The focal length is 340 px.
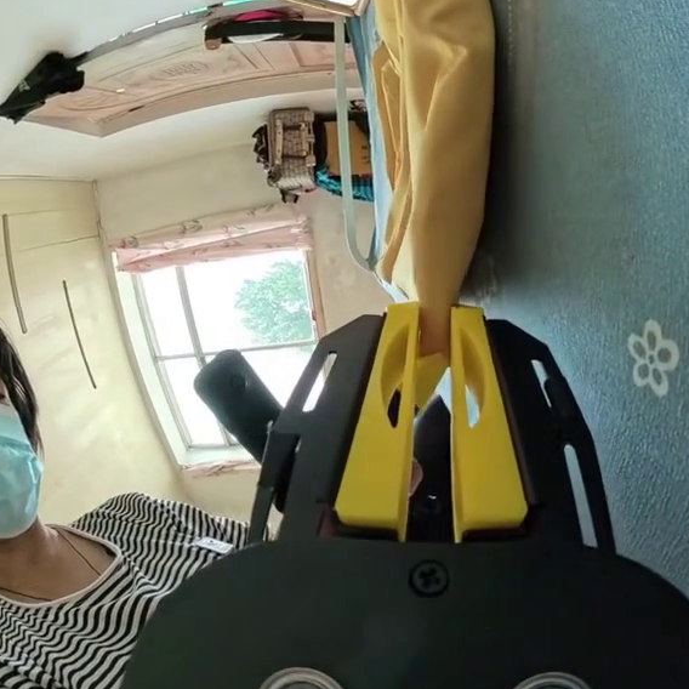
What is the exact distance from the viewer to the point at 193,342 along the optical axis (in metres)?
4.772

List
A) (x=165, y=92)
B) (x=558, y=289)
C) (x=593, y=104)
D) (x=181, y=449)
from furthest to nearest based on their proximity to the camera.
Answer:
(x=181, y=449) > (x=165, y=92) > (x=558, y=289) > (x=593, y=104)

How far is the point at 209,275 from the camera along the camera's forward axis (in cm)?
431.7

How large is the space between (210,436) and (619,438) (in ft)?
19.982

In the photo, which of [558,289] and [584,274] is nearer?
[584,274]

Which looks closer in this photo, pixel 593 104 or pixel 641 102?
pixel 641 102

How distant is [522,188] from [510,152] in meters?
0.032

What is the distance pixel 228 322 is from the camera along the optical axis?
4602 mm

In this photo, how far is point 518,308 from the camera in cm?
22.0

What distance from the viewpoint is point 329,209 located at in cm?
377.3

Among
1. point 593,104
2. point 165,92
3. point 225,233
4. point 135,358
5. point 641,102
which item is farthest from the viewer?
point 135,358

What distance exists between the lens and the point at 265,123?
2842 mm

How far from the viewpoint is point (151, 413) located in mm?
4897

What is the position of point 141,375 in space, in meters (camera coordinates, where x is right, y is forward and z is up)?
(-2.958, 4.613, -0.468)

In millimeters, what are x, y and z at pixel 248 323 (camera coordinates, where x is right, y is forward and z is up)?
(-1305, 4589, 269)

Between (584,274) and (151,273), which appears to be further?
(151,273)

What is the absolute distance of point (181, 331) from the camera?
4.733 m

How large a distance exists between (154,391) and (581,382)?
568.6cm

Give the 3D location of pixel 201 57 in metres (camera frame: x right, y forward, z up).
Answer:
(-0.942, 1.500, 1.580)

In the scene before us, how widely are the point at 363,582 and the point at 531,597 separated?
0.027 metres

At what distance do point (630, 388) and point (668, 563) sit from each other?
8.3cm

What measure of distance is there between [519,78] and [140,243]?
457.7 cm

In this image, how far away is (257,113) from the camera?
2.593 metres
